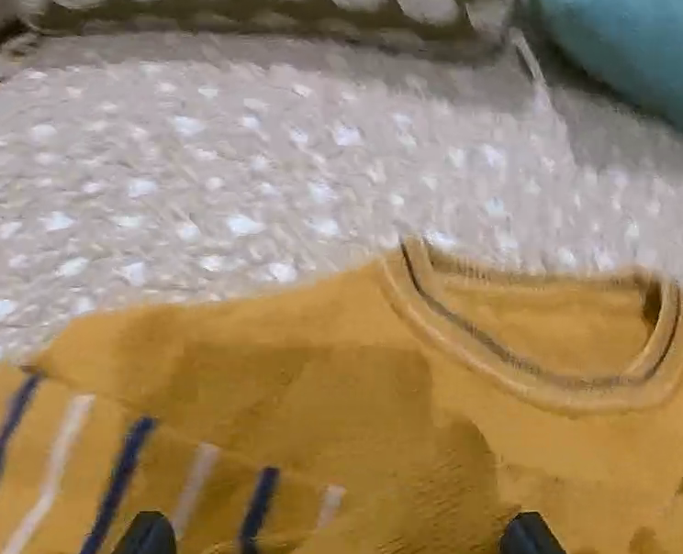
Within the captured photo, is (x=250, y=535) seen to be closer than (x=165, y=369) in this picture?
Yes

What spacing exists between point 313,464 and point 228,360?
0.155 ft

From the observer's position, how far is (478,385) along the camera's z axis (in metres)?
0.198

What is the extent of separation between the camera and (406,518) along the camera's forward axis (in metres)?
0.114

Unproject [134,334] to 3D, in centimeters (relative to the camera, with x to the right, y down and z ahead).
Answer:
(-7.0, 1.8, 18.2)

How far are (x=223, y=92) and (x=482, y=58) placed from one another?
22.5 centimetres

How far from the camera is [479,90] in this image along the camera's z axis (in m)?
0.403

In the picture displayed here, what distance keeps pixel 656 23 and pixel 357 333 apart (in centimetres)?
34.9

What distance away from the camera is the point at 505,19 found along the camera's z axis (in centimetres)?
39.1

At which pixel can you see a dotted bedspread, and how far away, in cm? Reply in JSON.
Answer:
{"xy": [254, 162], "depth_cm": 29.9}

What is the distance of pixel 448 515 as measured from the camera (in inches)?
4.61

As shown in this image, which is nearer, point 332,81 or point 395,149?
point 395,149

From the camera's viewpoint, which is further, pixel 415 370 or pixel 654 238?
pixel 654 238

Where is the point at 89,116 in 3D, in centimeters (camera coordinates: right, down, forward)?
(-15.5, -10.5, 31.9)

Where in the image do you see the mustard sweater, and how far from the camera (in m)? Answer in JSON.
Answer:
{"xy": [530, 456], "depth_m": 0.172}

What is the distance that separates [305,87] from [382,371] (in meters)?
0.236

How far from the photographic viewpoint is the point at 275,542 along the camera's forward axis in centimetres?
13.4

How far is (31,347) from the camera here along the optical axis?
19.6 cm

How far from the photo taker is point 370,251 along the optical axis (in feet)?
0.865
